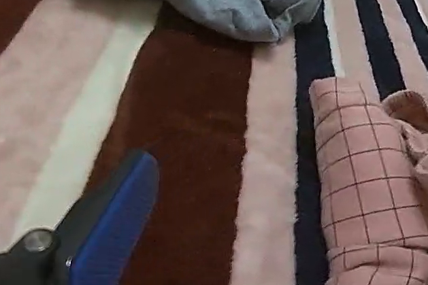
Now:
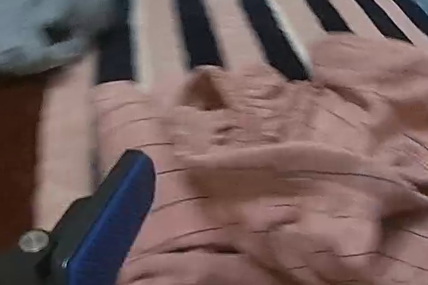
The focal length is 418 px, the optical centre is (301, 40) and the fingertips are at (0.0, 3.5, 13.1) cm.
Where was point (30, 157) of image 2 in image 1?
[240, 122]
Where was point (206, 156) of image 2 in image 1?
out of view
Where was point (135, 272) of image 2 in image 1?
[366, 258]
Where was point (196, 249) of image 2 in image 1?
[420, 250]
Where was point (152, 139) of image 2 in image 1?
[391, 144]
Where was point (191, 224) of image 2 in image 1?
[417, 227]
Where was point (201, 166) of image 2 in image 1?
[427, 180]
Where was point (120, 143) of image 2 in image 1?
[360, 140]
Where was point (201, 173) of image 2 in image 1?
[427, 185]
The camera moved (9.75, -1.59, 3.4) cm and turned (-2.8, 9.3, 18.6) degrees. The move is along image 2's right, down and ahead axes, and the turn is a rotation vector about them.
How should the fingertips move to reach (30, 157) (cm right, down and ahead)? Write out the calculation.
Same point in image 1: (240, 122)
Lens distortion: too large to triangulate
Depth by eye: about 19.8 cm
Right of the camera: about -15.7 cm
Down from the camera: about 6.8 cm
Offset = (right, down, depth) - fingertips = (-15.7, 6.8, 19.8) - (0.0, 3.5, 13.1) = (-15.7, 3.3, 6.7) cm
Would closing now pinch that exact spot? no
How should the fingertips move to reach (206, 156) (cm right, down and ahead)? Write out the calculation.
Same point in image 1: out of view, so can't triangulate
Depth by eye: about 16.4 cm
Right of the camera: about -3.9 cm
Down from the camera: about 4.8 cm
Offset = (right, down, depth) - fingertips = (-3.9, 4.8, 16.4) - (0.0, 3.5, 13.1) = (-3.9, 1.3, 3.3) cm
Would closing now pinch that exact spot? no
